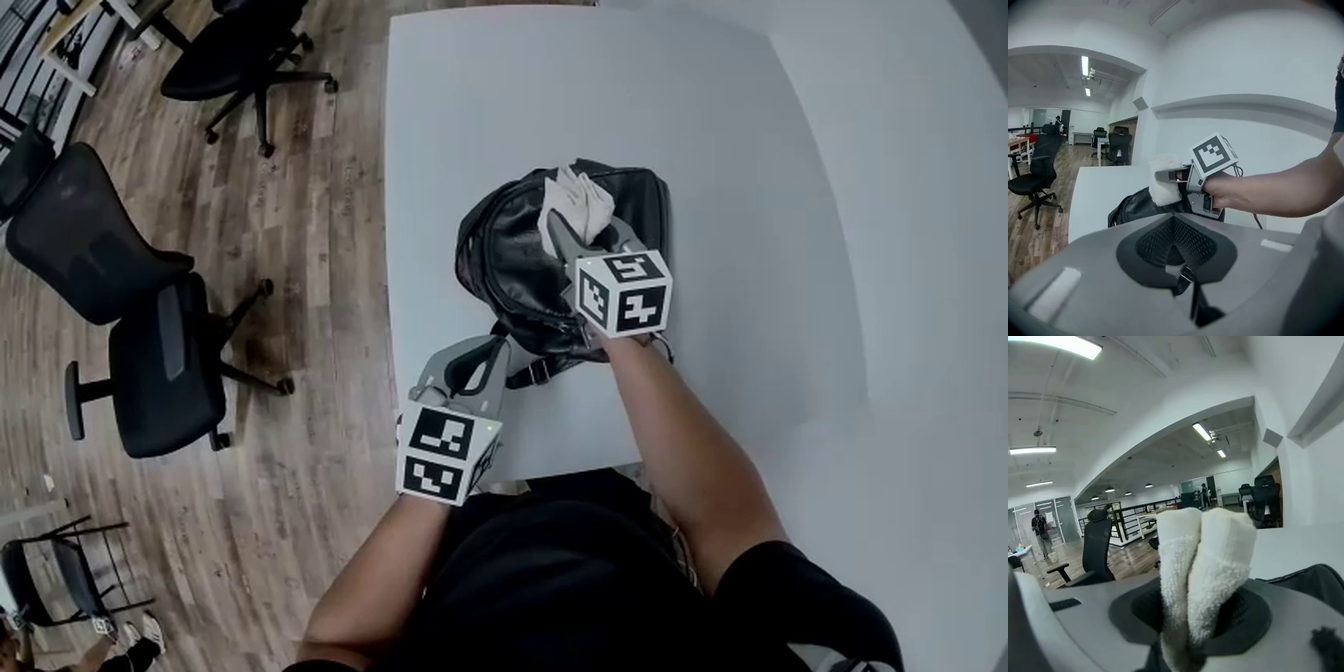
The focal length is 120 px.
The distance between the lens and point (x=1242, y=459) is 470 cm.
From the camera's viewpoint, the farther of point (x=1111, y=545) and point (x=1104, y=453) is point (x=1111, y=545).
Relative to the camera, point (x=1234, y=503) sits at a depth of 520 cm.
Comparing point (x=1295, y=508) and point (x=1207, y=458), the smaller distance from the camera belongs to point (x=1295, y=508).
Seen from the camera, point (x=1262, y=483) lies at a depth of 155 cm.
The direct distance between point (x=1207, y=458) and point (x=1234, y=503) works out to 254 cm.
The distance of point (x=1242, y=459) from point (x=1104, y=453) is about 537 cm.
